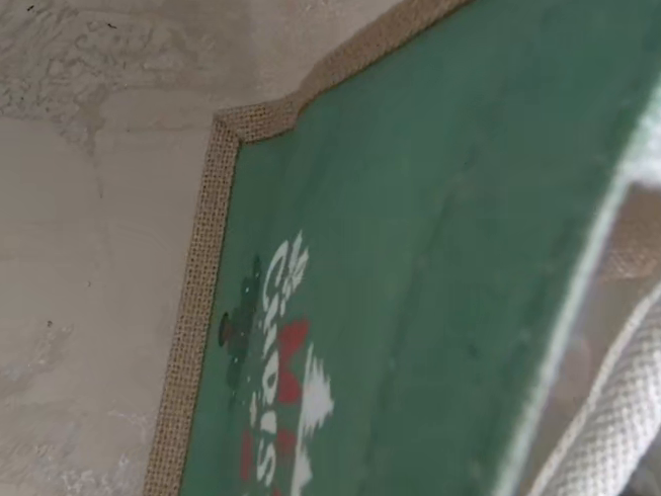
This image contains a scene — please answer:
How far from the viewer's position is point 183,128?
0.369 metres

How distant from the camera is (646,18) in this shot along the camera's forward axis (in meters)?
0.064

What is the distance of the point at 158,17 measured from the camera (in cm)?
39.0

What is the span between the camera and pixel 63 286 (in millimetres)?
333

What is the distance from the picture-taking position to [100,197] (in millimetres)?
351

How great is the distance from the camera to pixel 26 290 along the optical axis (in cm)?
33.1

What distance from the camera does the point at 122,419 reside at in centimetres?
31.3

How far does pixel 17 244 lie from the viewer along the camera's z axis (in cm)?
33.9
